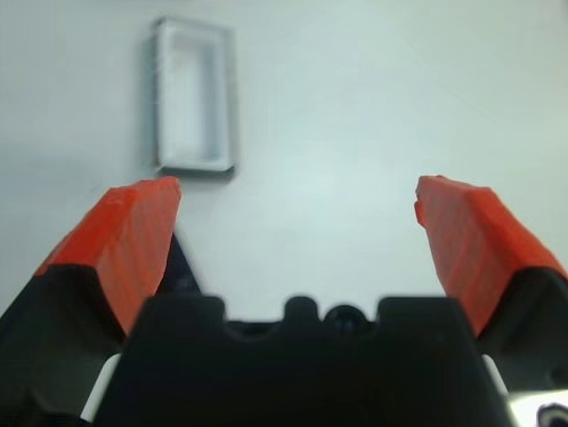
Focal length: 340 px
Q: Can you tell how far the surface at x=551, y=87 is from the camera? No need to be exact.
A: about 0.42 m
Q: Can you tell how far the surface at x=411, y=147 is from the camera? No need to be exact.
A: about 0.30 m
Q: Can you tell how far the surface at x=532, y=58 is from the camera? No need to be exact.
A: about 0.42 m
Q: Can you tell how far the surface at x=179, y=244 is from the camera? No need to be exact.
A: about 0.21 m
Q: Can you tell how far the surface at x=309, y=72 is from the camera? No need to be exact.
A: about 0.28 m
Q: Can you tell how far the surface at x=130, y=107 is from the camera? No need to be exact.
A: about 0.22 m
